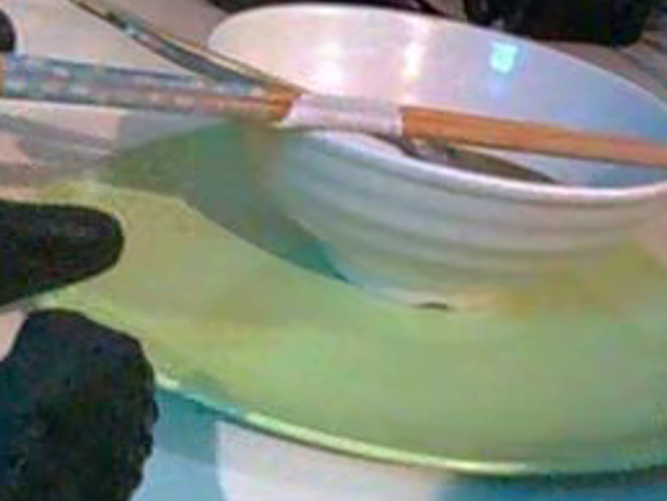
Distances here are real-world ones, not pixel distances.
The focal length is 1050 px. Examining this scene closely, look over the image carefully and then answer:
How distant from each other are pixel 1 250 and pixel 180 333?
8.1 centimetres

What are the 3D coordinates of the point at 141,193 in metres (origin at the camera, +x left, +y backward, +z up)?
(0.066, -0.363, 0.020)

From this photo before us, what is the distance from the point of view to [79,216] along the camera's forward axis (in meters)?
0.23

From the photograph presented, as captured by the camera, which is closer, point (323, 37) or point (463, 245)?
point (463, 245)

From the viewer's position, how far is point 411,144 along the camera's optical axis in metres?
0.28

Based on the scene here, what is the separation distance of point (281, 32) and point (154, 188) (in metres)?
0.07

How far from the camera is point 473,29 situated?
398 mm

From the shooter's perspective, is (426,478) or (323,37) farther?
(323,37)

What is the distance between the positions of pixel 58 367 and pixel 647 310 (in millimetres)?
298

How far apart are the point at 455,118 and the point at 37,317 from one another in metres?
0.20

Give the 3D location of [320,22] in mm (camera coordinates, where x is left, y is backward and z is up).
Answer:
(5, -386, 84)

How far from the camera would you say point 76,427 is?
87 millimetres

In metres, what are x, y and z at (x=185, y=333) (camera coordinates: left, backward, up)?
(0.042, -0.296, -0.024)

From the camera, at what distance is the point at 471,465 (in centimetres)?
25.5

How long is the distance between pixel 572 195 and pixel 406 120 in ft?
0.16

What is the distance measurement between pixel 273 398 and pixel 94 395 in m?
0.18

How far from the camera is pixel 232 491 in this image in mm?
255

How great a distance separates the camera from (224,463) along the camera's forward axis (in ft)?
0.87

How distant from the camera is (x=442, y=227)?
0.28 m

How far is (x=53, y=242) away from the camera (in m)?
0.23
